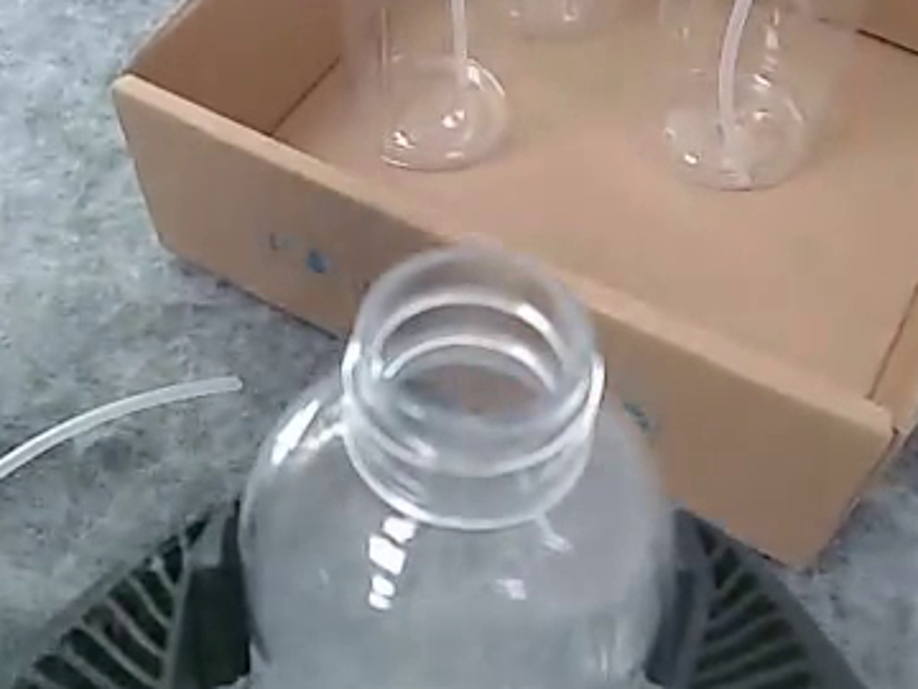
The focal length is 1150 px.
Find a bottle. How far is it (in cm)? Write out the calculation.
Pixel: (457, 529)
Opposite edges: (248, 586), (666, 586)
Apparent size = 666 - 248 = 418 px
Real size: about 4.5 cm
Distance = focal length * real size / apparent size = 1150 * 4.5 / 418 = 12.4 cm
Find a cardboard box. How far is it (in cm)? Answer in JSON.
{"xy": [779, 325], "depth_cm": 25.8}
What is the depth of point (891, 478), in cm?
23.9
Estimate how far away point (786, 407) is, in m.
0.183
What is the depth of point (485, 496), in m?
0.113
